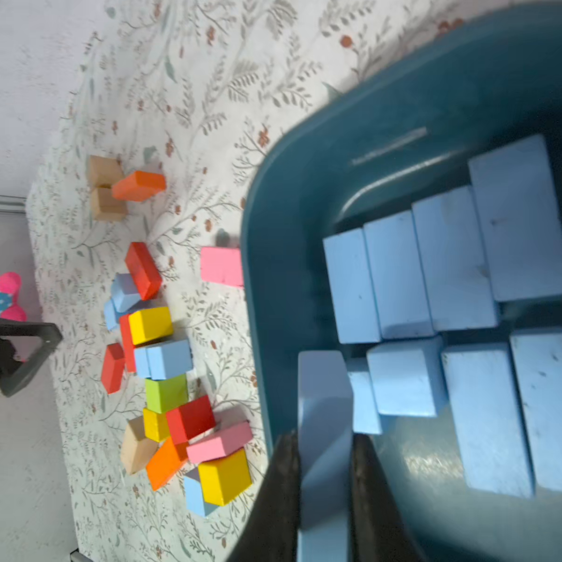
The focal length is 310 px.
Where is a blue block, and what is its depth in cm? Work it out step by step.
Position in the image: (324, 389)
Edges: (299, 456), (351, 456)
Apparent span = 351 - 299 = 52 px
True span ≈ 1.4 cm
Depth = focal length * true span / apparent span = 310 * 1.4 / 52 = 8.3 cm
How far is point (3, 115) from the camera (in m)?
0.538
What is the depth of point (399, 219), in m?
0.161
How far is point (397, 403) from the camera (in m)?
0.152
